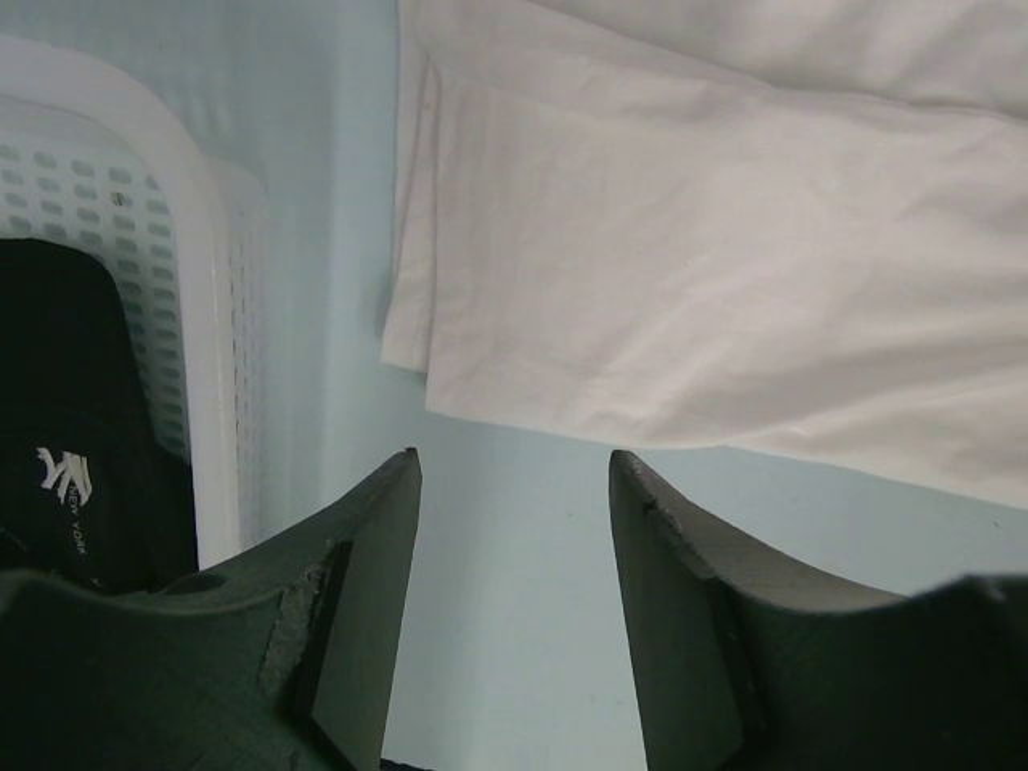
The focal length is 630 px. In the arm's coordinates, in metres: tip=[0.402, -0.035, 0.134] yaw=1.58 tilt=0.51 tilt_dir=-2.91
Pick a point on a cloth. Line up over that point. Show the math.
Cloth: at (662, 249)
Spot straight below the gripper: (551, 324)
Offset right in the picture ≈ 0.043 m
Offset up in the picture ≈ 0.032 m
Picture right, in the arm's axes = (cos(yaw), sin(yaw)) = (cos(1.58), sin(1.58)) = (-0.009, 1.000)
Picture up, in the arm's axes = (-sin(yaw), cos(yaw)) = (-1.000, -0.009)
Move = offset right × picture right + offset up × picture up = 0.043 × (-0.009, 1.000) + 0.032 × (-1.000, -0.009) = (-0.032, 0.043) m
Goal = tip + move = (0.402, -0.035) + (-0.032, 0.043) = (0.370, 0.008) m
Length of the move = √((-0.032)² + 0.043²) = 0.054 m
Lined up already (within 0.02 m)? 0.054 ≥ 0.02, so no
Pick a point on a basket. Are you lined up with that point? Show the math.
Basket: at (105, 177)
Spot straight below the gripper: (551, 324)
Offset right in the picture ≈ -0.187 m
Offset up in the picture ≈ 0.060 m
Picture right, in the arm's axes = (cos(yaw), sin(yaw)) = (cos(1.58), sin(1.58)) = (-0.009, 1.000)
Picture up, in the arm's axes = (-sin(yaw), cos(yaw)) = (-1.000, -0.009)
Move = offset right × picture right + offset up × picture up = -0.187 × (-0.009, 1.000) + 0.060 × (-1.000, -0.009) = (-0.058, -0.188) m
Goal = tip + move = (0.402, -0.035) + (-0.058, -0.188) = (0.344, -0.223) m
Length of the move = √((-0.058)² + (-0.188)²) = 0.197 m
Lined up (within 0.02 m)? 0.197 ≥ 0.02, so no
